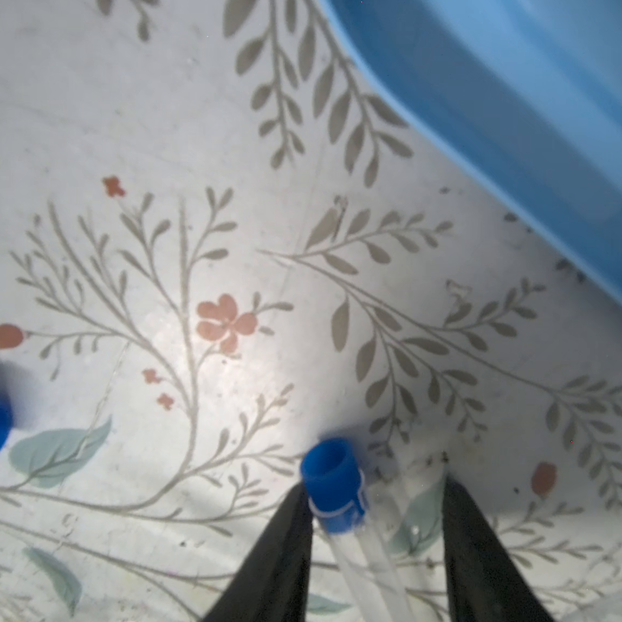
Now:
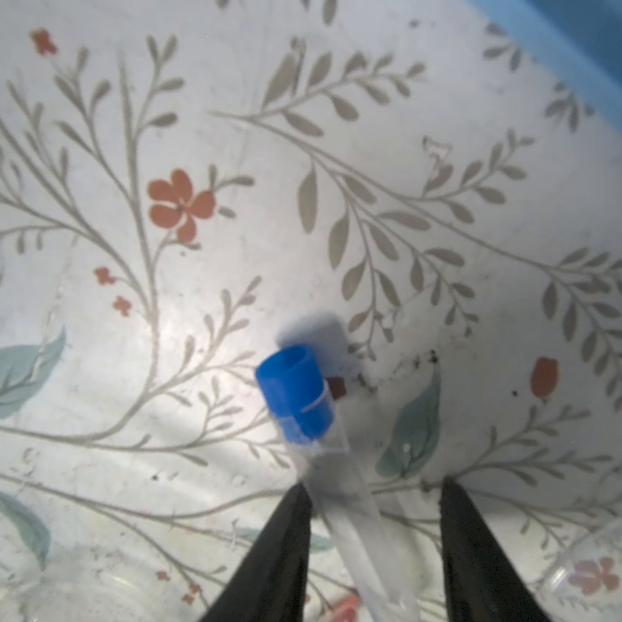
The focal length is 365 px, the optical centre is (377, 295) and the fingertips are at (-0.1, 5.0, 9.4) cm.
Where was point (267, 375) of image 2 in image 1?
[312, 473]
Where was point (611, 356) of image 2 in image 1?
[605, 464]
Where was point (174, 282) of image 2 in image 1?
[214, 384]
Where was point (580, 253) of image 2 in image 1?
[581, 380]
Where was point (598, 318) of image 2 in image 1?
[594, 433]
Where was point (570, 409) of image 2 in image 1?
[565, 505]
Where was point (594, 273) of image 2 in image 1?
[592, 397]
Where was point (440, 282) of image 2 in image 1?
[454, 397]
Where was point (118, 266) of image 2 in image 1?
[165, 369]
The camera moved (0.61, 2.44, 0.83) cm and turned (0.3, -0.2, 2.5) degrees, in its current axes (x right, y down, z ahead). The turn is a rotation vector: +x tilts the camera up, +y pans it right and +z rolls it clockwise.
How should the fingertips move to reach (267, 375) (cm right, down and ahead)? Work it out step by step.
Match in image 1: (312, 473)
Lens distortion: small
Without the rotation = (312, 473) rotated by (-0.3, 0.2, -2.5) degrees = (321, 478)
Disparity in y = 478 - 375 = 103 px
Pixels from centre = 478 - 295 = 183 px
Depth = (focal length · move down - pixels from centre · move ahead) / disparity = (365 · 2.44 - 183 · 0.83) / 103 = (890.6 - 151.89) / 103 = 738.71 / 103 = 7.2 cm
Right of the camera = (x - centre x) · depth / focal length = (267 - 377) · 7.2 / 365 = -2.2 cm
Down from the camera = (y - centre y) · depth / focal length = (375 - 295) · 7.2 / 365 = 1.6 cm
Offset = (right, down, depth) - fingertips = (-2.2, 1.6, 7.2) - (-0.1, 5.0, 9.4) = (-2.1, -3.4, -2.2) cm
Would closing now pinch that exact spot? no
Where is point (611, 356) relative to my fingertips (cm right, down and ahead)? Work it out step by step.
Match in image 1: (605, 464)
Lens distortion: small
Without the rotation = (605, 464) rotated by (-0.3, 0.2, -2.5) degrees = (615, 457)
Disparity in y = 457 - 356 = 101 px
Pixels from centre = 457 - 295 = 162 px
Depth = (focal length · move down - pixels from centre · move ahead) / disparity = (365 · 2.44 - 162 · 0.83) / 101 = (890.6 - 134.46) / 101 = 756.14 / 101 = 7.5 cm
Right of the camera = (x - centre x) · depth / focal length = (611 - 377) · 7.5 / 365 = 4.8 cm
Down from the camera = (y - centre y) · depth / focal length = (356 - 295) · 7.5 / 365 = 1.3 cm
Offset = (right, down, depth) - fingertips = (4.8, 1.3, 7.5) - (-0.1, 5.0, 9.4) = (4.9, -3.7, -1.9) cm
Would closing now pinch that exact spot? no
